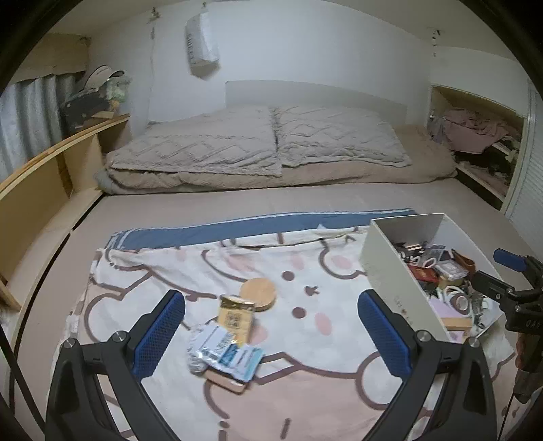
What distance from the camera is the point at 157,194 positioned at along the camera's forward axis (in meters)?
0.71

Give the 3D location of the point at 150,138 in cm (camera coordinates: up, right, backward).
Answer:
(38.7, -49.2, -69.6)

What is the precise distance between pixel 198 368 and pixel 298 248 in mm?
316

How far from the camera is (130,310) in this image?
0.32 metres

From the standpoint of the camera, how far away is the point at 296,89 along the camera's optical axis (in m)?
0.90

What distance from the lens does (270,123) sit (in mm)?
817

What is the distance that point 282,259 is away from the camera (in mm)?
440

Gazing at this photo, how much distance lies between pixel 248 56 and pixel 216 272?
103.0 centimetres

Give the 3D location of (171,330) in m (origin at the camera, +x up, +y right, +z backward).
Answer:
(-0.049, -0.048, -0.087)

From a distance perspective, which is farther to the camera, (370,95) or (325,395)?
(370,95)

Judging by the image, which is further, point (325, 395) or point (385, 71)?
point (385, 71)

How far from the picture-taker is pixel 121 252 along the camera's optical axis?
1.325 ft

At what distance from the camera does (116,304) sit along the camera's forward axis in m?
0.32

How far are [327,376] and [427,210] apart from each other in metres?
0.73

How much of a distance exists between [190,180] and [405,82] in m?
1.43

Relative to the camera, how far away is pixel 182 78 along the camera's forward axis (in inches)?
30.73

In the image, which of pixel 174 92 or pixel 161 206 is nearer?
pixel 161 206
